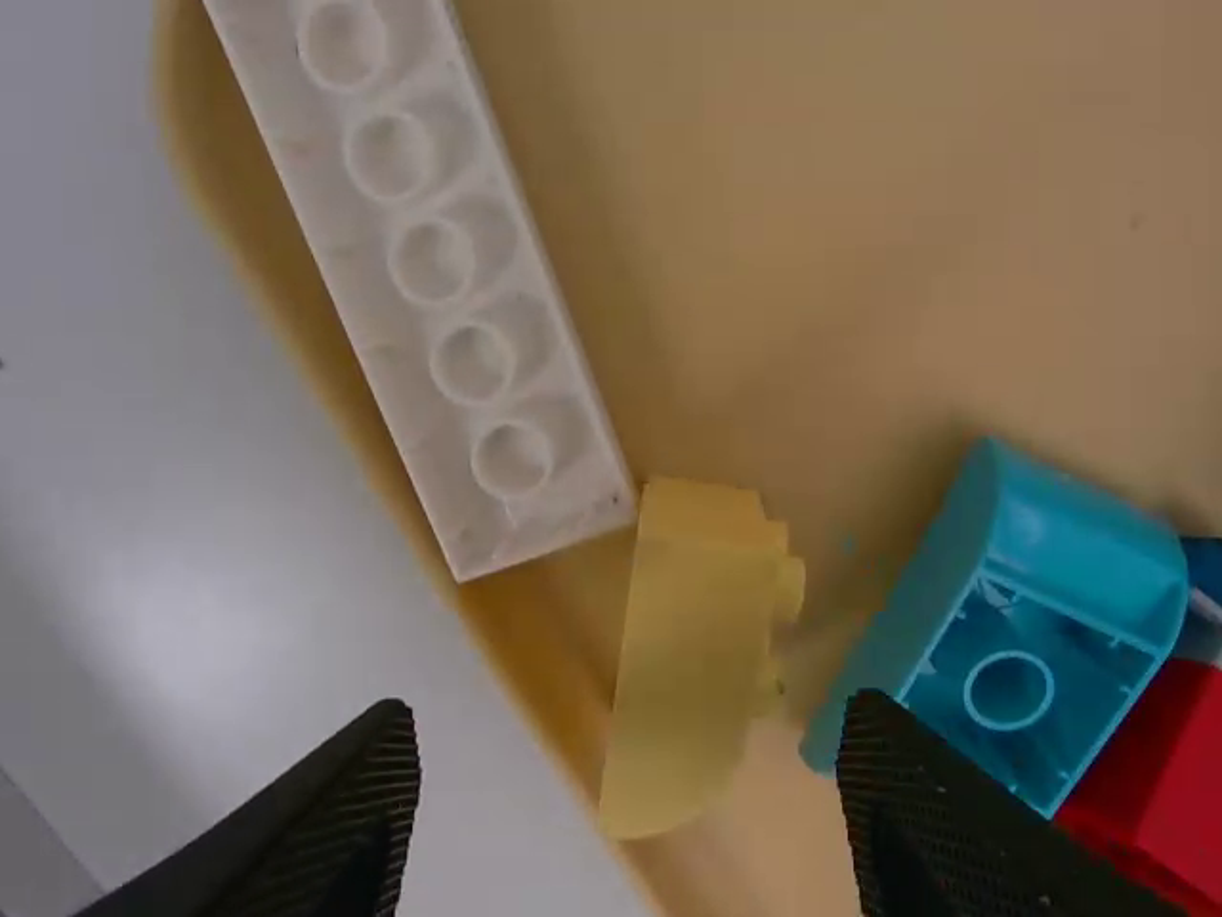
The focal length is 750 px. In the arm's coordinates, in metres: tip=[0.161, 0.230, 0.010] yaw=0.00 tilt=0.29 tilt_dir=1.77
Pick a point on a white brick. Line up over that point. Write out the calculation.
White brick: at (424, 256)
Where the gripper would land: (636, 685)
Gap right in the picture ~ -0.033 m
Gap up in the picture ~ 0.062 m
Picture right, in the arm's axes = (cos(yaw), sin(yaw)) = (cos(0.00), sin(0.00)) = (1.000, 0.000)
Picture up, in the arm's axes = (-sin(yaw), cos(yaw)) = (0.000, 1.000)
Move = gap right * picture right + gap up * picture up = -0.033 * (1.000, 0.000) + 0.062 * (0.000, 1.000) = (-0.033, 0.062) m
New position = tip + move = (0.161, 0.230) + (-0.033, 0.062) = (0.128, 0.292) m
Distance to move = sqrt((-0.033)**2 + 0.062**2) = 0.070 m
Already lined up (within 0.02 m)? 0.070 >= 0.02, so no
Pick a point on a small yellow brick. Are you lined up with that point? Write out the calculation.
Small yellow brick: at (690, 652)
Where the gripper would land: (636, 685)
Gap right in the picture ~ 0.008 m
Gap up in the picture ~ 0.005 m
Picture right, in the arm's axes = (cos(yaw), sin(yaw)) = (cos(0.00), sin(0.00)) = (1.000, 0.000)
Picture up, in the arm's axes = (-sin(yaw), cos(yaw)) = (0.000, 1.000)
Move = gap right * picture right + gap up * picture up = 0.008 * (1.000, 0.000) + 0.005 * (0.000, 1.000) = (0.008, 0.005) m
New position = tip + move = (0.161, 0.230) + (0.008, 0.005) = (0.169, 0.235) m
Distance to move = sqrt(0.008**2 + 0.005**2) = 0.009 m
Lined up (within 0.02 m)? 0.009 < 0.02, so yes
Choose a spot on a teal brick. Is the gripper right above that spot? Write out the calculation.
Teal brick: at (1012, 631)
Where the gripper would land: (636, 685)
Gap right in the picture ~ 0.057 m
Gap up in the picture ~ 0.006 m
Picture right, in the arm's axes = (cos(yaw), sin(yaw)) = (cos(0.00), sin(0.00)) = (1.000, 0.000)
Picture up, in the arm's axes = (-sin(yaw), cos(yaw)) = (0.000, 1.000)
Move = gap right * picture right + gap up * picture up = 0.057 * (1.000, 0.000) + 0.006 * (0.000, 1.000) = (0.057, 0.006) m
New position = tip + move = (0.161, 0.230) + (0.057, 0.006) = (0.218, 0.236) m
Distance to move = sqrt(0.057**2 + 0.006**2) = 0.057 m
Lined up (within 0.02 m)? 0.057 >= 0.02, so no
